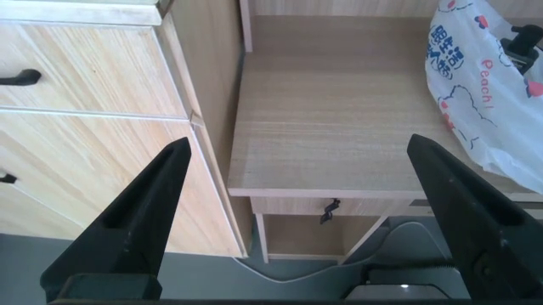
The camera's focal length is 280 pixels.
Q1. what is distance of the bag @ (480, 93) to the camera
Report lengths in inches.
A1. The depth is 16.3 in.

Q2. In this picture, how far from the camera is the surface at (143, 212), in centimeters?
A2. Around 8.6 cm.

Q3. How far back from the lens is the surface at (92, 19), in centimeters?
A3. About 24.8 cm.

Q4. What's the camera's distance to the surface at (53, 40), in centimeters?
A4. It's 27.1 cm away.

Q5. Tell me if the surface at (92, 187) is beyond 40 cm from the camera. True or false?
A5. True

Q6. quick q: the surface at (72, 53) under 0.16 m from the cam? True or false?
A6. False

